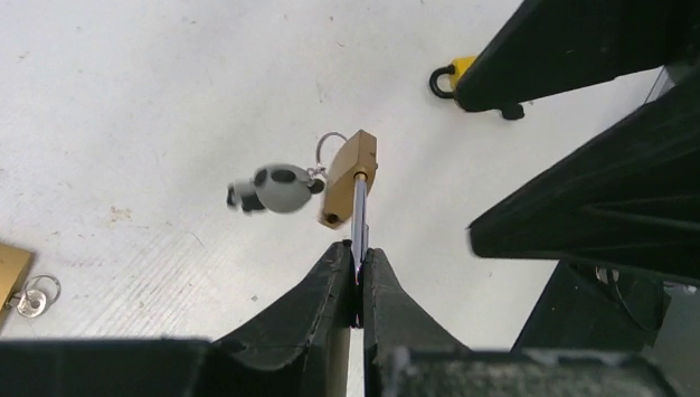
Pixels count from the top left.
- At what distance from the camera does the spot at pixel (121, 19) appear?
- 43.3 cm from the camera.
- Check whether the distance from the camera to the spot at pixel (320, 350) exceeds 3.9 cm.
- yes
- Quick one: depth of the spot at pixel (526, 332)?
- Estimated at 46.0 cm.
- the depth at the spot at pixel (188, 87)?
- Around 43.4 cm.
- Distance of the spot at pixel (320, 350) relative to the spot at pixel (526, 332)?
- Straight line: 43.6 cm.
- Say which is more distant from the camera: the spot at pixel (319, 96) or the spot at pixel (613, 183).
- The spot at pixel (319, 96) lies farther out.
